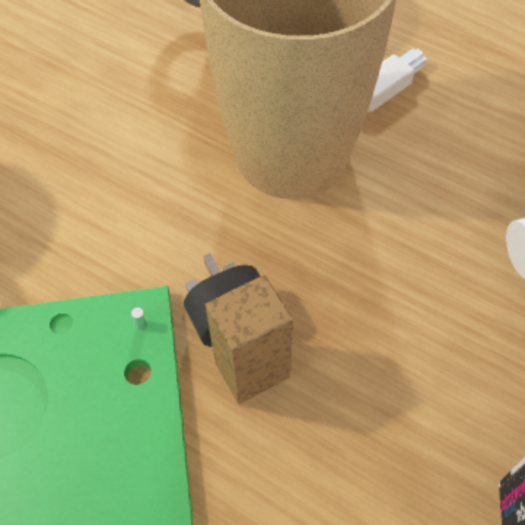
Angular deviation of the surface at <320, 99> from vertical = 3 degrees
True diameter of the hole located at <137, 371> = 0.013 m
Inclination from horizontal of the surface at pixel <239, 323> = 0 degrees
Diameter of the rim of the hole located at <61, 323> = 0.012 m
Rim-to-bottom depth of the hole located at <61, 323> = 0.003 m
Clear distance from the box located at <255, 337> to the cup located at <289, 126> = 0.078 m
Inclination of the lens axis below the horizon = 60 degrees
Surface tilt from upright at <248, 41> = 1 degree
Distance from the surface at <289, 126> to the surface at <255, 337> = 0.109 m
